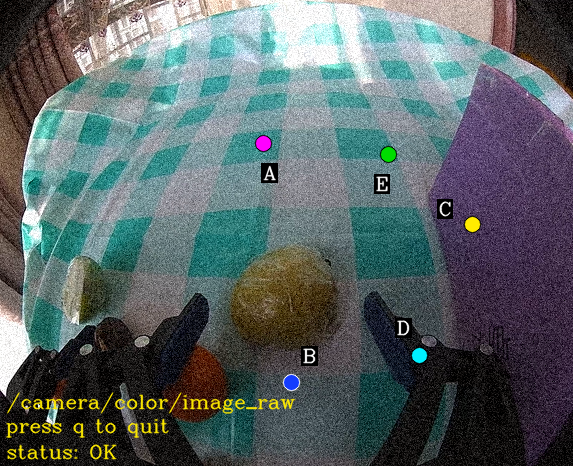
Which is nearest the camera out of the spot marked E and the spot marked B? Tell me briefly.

Going with the spot marked B.

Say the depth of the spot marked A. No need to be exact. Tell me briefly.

Approximately 0.21 m.

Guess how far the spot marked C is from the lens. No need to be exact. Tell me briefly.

Depth: 0.09 m.

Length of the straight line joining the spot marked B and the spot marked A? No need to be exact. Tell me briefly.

About 0.21 m.

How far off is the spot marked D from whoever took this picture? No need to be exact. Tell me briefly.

0.06 m, roughly.

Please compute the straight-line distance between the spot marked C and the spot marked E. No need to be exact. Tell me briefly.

That's roughly 0.12 m.

